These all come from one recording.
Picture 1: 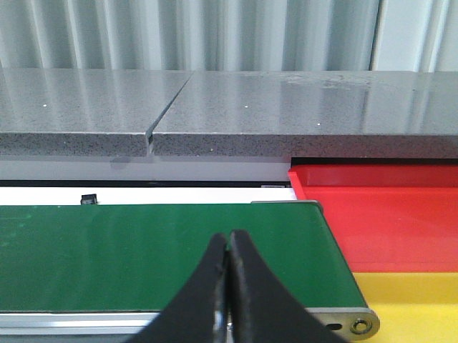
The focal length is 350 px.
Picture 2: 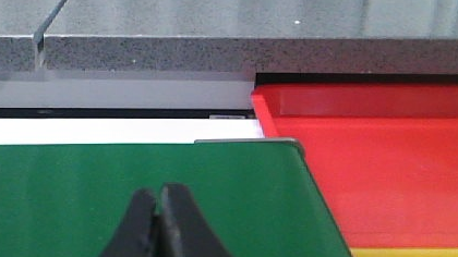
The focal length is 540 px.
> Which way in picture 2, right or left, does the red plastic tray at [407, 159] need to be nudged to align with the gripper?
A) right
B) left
B)
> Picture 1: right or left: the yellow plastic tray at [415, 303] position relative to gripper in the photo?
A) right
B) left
A)
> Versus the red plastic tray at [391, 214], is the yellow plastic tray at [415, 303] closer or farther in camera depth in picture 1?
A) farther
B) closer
B)
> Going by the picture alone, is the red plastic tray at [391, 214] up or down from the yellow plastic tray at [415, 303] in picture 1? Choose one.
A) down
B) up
B)
